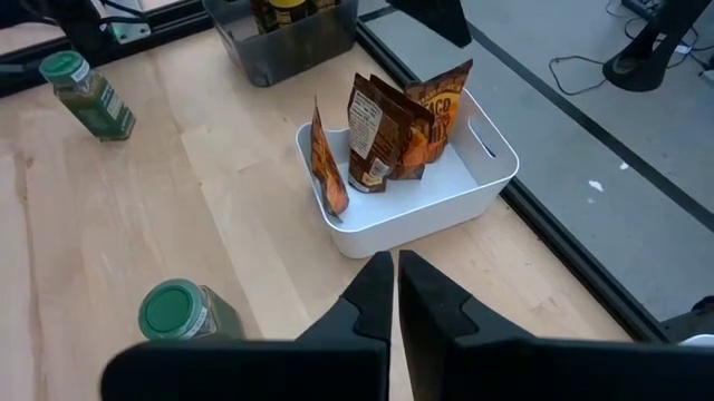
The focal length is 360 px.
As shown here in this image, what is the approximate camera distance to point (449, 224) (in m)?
0.393

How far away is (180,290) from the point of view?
10.29 inches

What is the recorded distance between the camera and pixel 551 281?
0.367m

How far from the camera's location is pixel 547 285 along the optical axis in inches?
14.34

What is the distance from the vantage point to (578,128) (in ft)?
5.212

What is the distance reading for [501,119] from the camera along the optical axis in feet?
5.350

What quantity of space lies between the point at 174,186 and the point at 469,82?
162.8 centimetres

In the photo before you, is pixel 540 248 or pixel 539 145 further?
pixel 539 145

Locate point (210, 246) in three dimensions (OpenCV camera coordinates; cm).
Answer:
(-16.3, 5.1, 39.6)

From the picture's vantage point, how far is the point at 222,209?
0.420 metres

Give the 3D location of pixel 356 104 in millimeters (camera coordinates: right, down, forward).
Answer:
(-3, -99, 371)

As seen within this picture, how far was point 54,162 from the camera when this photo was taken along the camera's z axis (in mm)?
464

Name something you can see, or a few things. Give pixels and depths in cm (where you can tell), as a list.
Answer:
- white tray (480, 178)
- brown-orange packets (385, 123): 35.1 cm

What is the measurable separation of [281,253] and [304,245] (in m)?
0.025

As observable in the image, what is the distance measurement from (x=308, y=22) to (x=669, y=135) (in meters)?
1.777

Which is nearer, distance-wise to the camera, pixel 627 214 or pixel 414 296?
pixel 414 296

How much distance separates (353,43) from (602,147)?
4.674ft

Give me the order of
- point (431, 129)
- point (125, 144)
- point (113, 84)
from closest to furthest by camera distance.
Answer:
point (431, 129) → point (125, 144) → point (113, 84)
